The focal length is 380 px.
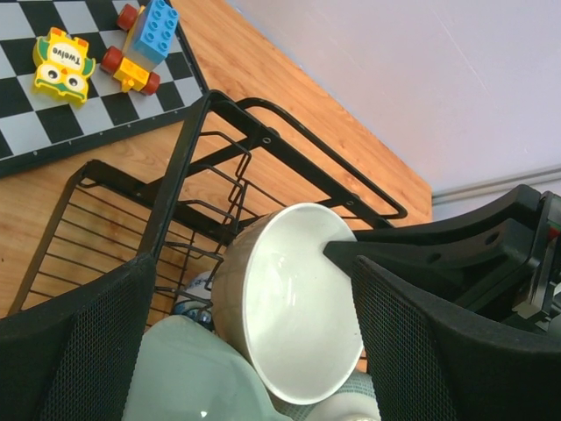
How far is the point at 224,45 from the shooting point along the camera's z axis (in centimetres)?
58.7

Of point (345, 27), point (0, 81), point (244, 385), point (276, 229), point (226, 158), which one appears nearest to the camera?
point (244, 385)

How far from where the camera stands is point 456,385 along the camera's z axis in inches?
2.89

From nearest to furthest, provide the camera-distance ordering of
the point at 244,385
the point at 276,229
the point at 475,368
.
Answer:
1. the point at 475,368
2. the point at 244,385
3. the point at 276,229

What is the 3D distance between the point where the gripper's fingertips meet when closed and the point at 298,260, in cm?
11.4

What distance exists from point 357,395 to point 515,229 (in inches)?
5.07

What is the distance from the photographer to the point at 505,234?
0.585 ft

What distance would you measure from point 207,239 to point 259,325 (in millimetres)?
259

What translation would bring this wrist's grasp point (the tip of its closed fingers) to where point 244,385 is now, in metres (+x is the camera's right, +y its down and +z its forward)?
(-0.004, 0.054, 0.010)

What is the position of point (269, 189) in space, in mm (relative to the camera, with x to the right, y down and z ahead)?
(-19, -32, 599)

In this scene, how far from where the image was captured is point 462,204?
1.035 meters

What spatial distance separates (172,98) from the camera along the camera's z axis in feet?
1.543

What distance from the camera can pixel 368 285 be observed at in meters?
0.128

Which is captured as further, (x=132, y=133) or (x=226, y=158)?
(x=132, y=133)

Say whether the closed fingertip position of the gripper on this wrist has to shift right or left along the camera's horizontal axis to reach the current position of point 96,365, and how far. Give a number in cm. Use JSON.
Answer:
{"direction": "left", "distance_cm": 3.5}

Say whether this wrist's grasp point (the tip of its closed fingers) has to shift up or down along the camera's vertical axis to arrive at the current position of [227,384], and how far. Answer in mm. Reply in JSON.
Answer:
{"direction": "down", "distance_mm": 52}

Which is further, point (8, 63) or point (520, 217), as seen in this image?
point (8, 63)

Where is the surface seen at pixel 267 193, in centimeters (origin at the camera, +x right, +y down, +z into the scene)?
(-2.1, -2.6, 59.1)

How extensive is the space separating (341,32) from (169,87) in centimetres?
32.8

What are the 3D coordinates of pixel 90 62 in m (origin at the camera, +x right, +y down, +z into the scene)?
(-0.198, -0.154, 0.380)

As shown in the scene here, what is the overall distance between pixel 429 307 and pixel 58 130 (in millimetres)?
387

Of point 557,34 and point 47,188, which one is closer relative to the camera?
point 47,188

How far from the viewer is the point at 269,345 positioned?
22.8 centimetres

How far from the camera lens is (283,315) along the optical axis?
9.70 inches

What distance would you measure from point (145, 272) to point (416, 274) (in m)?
0.151

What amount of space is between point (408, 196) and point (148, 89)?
0.707 m

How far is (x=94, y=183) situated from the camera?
0.384 m
